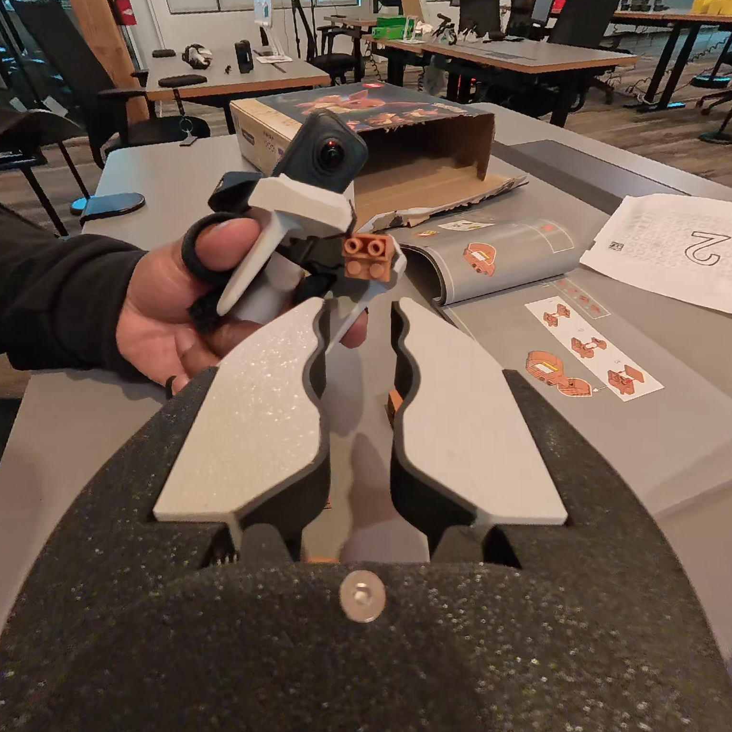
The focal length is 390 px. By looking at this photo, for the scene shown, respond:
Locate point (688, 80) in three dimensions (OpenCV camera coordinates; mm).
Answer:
(3718, -3327, 4186)

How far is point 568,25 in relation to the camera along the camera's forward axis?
7.901 feet

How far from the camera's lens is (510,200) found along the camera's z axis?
455 mm

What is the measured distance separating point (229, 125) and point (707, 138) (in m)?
3.691

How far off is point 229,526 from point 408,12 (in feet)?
12.986

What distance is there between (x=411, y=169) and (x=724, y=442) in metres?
0.464

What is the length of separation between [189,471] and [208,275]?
117 mm

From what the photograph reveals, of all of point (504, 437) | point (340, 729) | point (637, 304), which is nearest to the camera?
point (340, 729)

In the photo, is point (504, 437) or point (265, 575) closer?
point (265, 575)

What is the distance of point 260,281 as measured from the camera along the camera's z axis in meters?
0.193

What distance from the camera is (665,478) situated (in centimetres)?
21.4

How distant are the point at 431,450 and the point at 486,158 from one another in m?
0.511

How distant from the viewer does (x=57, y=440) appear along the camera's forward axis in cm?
23.8

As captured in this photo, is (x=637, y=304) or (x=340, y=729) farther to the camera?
(x=637, y=304)

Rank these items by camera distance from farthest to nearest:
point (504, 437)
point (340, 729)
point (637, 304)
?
point (637, 304)
point (504, 437)
point (340, 729)

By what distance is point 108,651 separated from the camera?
0.156 ft

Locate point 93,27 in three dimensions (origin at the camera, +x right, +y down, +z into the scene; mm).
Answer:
(-1541, -1926, 1975)

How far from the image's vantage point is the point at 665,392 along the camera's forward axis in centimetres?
25.2

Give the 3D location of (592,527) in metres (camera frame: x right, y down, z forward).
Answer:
(0.036, 0.025, 0.065)

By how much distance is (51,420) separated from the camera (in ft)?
0.813

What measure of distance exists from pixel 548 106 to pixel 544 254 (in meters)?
2.677

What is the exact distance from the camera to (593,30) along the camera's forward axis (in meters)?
2.304
